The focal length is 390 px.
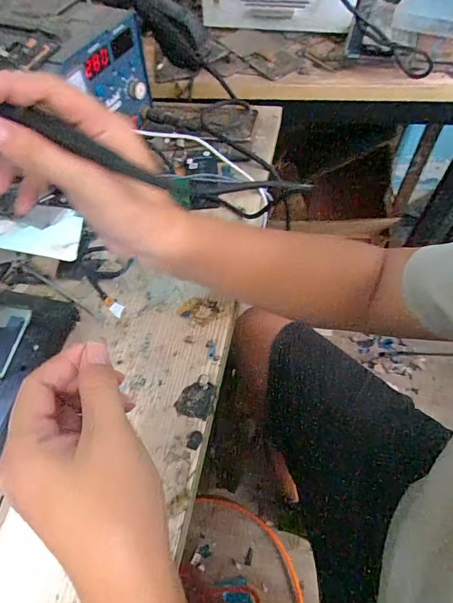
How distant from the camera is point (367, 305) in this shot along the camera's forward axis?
1.310ft

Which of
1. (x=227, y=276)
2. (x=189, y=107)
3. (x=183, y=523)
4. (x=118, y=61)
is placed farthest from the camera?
(x=189, y=107)

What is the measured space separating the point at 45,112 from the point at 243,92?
463mm

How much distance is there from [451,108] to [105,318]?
23.10 inches

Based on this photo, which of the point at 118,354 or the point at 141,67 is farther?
the point at 141,67

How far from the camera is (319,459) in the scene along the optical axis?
642 mm

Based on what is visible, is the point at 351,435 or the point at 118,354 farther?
the point at 351,435

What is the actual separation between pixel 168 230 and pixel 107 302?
5.80 inches

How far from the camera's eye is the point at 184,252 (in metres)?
0.31

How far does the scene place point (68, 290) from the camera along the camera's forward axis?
15.95 inches

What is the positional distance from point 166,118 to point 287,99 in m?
0.21

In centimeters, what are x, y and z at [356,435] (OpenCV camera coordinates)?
(19.9, 20.9, 62.1)

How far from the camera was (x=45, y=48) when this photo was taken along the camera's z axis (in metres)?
0.39

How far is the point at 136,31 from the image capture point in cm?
45.9

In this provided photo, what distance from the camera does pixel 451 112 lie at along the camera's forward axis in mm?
620

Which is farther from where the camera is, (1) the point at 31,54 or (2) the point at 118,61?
(2) the point at 118,61

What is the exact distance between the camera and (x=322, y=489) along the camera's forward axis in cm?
62.6

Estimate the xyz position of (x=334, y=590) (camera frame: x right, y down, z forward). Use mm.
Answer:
(151, 414, 563)

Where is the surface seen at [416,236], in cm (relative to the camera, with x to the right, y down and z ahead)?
(39.4, -13.7, 86.4)

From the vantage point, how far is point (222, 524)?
36.38 inches

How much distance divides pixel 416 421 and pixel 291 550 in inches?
20.94

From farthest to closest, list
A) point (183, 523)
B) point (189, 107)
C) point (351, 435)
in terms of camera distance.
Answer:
1. point (351, 435)
2. point (189, 107)
3. point (183, 523)

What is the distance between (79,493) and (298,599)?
0.89 m
